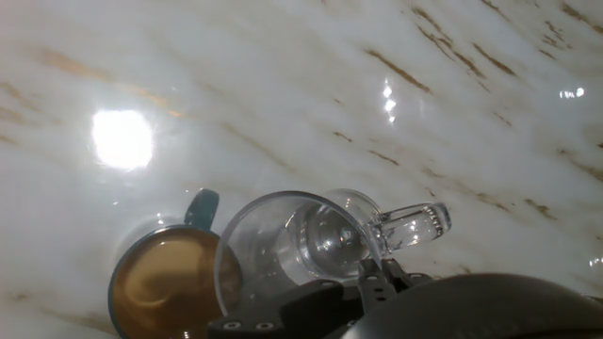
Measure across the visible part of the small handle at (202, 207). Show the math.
Real span: about 3.0 cm
Edges: (196, 227), (208, 189)
Apparent span = sqrt((208 - 196)^2 + (227 - 189)^2) = 40 px
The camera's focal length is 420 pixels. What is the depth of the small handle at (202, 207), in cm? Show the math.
Distance from the camera = focal length * real span / apparent span = 420 * 3.0 / 40 = 31.5 cm
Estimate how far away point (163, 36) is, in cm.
38.1
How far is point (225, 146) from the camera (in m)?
0.394
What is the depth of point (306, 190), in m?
0.420
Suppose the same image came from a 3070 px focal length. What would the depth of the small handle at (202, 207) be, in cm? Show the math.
Distance from the camera = focal length * real span / apparent span = 3070 * 3.0 / 40 = 230.2 cm
